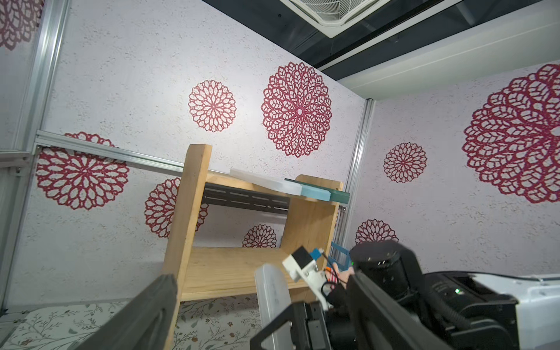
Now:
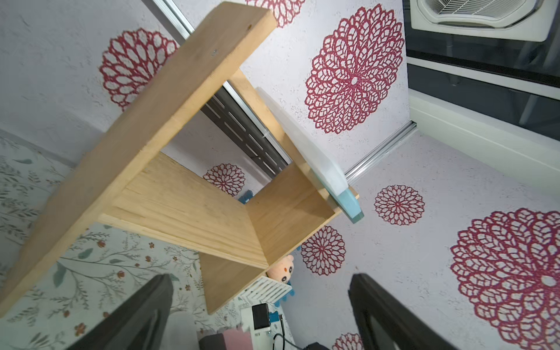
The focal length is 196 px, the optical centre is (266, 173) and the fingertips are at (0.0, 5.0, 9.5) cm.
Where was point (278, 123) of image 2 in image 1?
[244, 181]
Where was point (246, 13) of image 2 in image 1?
[198, 148]
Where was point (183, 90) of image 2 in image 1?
[190, 200]
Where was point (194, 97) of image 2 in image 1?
[195, 200]
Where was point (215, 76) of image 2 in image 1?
[199, 185]
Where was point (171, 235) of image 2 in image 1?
[230, 289]
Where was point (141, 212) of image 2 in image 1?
[204, 284]
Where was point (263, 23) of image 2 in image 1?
[206, 150]
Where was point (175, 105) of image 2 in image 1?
[189, 210]
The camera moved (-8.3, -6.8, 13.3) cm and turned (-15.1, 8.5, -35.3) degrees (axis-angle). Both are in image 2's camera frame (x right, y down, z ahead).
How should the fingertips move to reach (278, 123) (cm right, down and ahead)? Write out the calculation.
In image 1: (244, 181)
Lens distortion: small
With the camera's turn undone = (244, 181) rotated by (15.1, -8.5, 35.3) degrees = (230, 107)
Shift in x = 230 - 278 = -48 px
Pixels from centre = 230 - 266 = -36 px
Depth = (focal length · move right - pixels from centre · move ahead) / shift = (196 · (-8.3) - (-36) · 13.3) / (-48) = (-1626.8 - (-478.8)) / (-48) = -1148 / (-48) = 23.9 cm
Right of the camera ≈ 1.4 cm
Down from the camera ≈ -5.7 cm
Offset = (right, down, depth) - fingertips = (1.4, -5.7, 23.9) - (0.0, 5.0, 9.5) = (1.4, -10.7, 14.4) cm
If I closed now, would that point be between the fingertips? no
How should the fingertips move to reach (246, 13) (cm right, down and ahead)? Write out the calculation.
In image 1: (198, 148)
Lens distortion: small, but non-square pixels can throw off triangulation
Estimated depth ≈ 20.0 cm
Right of the camera ≈ -2.0 cm
Down from the camera ≈ -15.3 cm
Offset = (right, down, depth) - fingertips = (-2.0, -15.3, 20.0) - (0.0, 5.0, 9.5) = (-2.0, -20.3, 10.5) cm
If I closed now, would that point be between the fingertips? no
